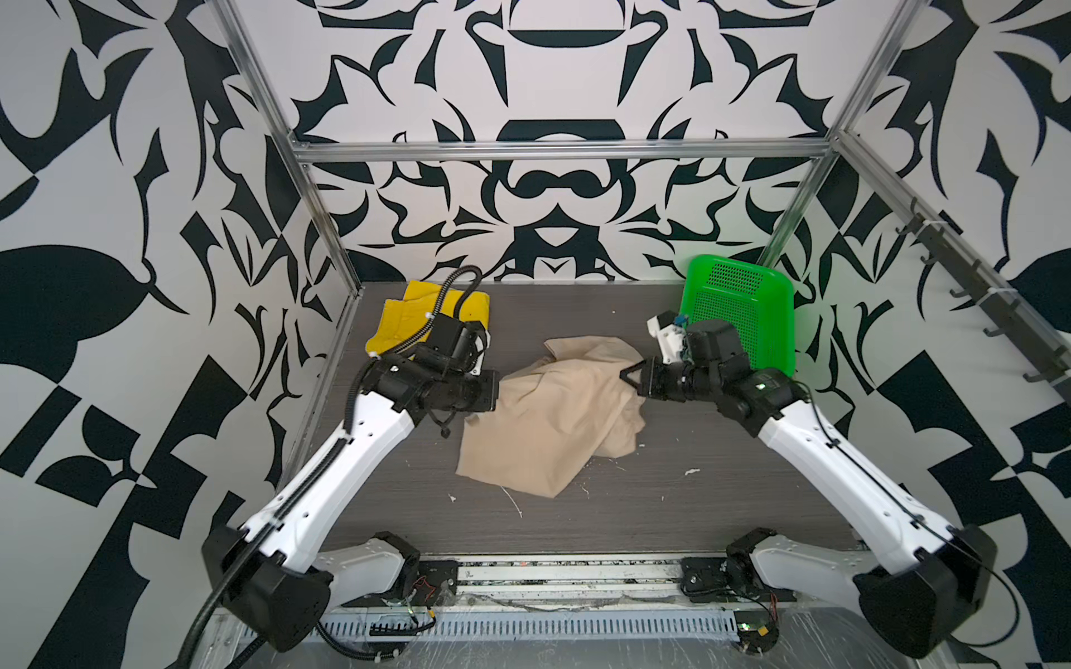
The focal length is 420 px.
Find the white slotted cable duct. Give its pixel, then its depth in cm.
(590, 621), 72.1 cm
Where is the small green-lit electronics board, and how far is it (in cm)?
(758, 633), 71.4 cm
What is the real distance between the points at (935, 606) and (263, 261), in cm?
112.2
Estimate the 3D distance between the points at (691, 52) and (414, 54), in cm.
53.9
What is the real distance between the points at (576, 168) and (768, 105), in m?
0.43
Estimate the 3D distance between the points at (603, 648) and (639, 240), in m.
0.93
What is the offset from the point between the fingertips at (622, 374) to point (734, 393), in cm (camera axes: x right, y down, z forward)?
10.1, -0.1, -22.1
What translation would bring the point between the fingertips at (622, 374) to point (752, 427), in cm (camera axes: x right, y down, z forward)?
11.9, 4.0, -23.0
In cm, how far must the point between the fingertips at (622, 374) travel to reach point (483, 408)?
26.4
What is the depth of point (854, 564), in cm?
50.7
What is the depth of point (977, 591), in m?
0.41
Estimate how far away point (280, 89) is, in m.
0.87
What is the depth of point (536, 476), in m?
0.86
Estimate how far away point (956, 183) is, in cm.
71.4
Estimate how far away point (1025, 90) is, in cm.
59.1
